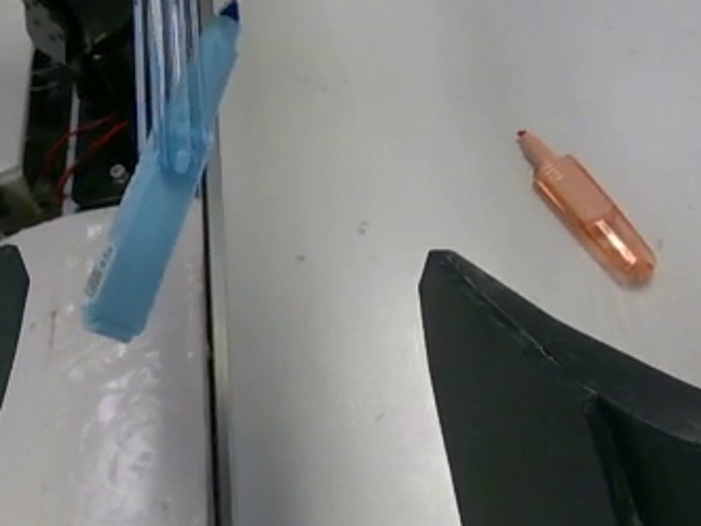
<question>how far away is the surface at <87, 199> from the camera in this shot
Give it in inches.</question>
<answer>about 20.4 inches</answer>
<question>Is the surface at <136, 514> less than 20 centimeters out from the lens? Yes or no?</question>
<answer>no</answer>
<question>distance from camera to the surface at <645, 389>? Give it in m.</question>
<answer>about 0.091 meters</answer>
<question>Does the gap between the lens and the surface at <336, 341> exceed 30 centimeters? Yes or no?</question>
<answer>yes</answer>
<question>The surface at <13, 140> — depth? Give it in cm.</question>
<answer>about 56.3 centimeters</answer>
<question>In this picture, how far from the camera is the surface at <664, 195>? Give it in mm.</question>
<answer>about 484 millimeters</answer>
